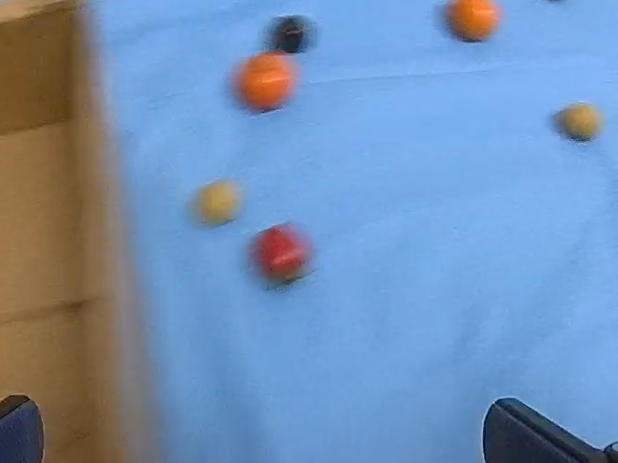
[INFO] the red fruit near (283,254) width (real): 3 cm.
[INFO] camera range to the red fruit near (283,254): 39 cm.
